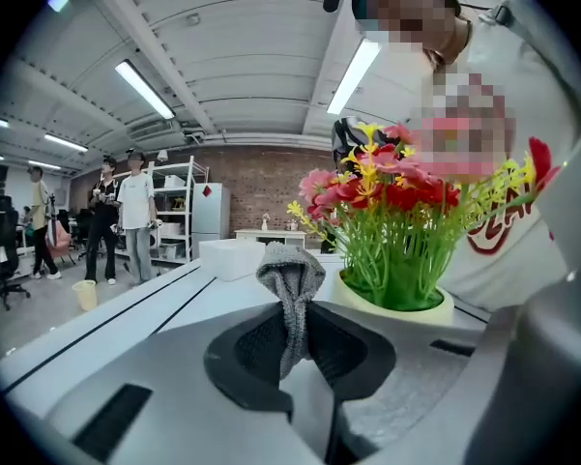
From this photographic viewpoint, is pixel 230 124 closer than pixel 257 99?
No

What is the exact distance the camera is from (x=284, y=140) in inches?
105.18

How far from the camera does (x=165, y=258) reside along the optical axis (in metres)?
2.233

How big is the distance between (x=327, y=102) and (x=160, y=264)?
4.220 metres

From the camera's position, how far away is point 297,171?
2997mm

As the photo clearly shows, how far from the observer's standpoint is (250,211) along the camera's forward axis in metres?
3.002

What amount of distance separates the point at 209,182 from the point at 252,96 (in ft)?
6.281

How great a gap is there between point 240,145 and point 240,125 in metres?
0.446

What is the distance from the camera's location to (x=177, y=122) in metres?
2.069

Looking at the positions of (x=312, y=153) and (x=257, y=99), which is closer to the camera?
(x=257, y=99)

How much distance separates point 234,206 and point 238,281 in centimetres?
293.0

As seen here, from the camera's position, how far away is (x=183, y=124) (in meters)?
2.257

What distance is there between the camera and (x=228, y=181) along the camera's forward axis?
9.511 ft

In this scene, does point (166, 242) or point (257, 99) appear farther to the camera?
point (166, 242)

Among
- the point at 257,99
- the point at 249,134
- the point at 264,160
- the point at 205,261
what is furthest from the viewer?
the point at 264,160

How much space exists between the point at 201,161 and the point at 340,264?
3590 mm

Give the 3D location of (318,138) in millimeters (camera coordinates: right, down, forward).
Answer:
(560, -1893, 2619)

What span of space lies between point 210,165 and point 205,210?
1236 mm

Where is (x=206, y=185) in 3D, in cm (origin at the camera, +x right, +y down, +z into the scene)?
(-145.5, -81.5, 227.1)

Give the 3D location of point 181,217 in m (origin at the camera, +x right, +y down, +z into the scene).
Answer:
(-2.260, -0.294, 2.628)

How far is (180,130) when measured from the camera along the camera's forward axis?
2205 mm

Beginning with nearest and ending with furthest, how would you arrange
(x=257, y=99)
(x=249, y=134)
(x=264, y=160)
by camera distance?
1. (x=257, y=99)
2. (x=249, y=134)
3. (x=264, y=160)

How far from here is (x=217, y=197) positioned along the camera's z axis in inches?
91.26
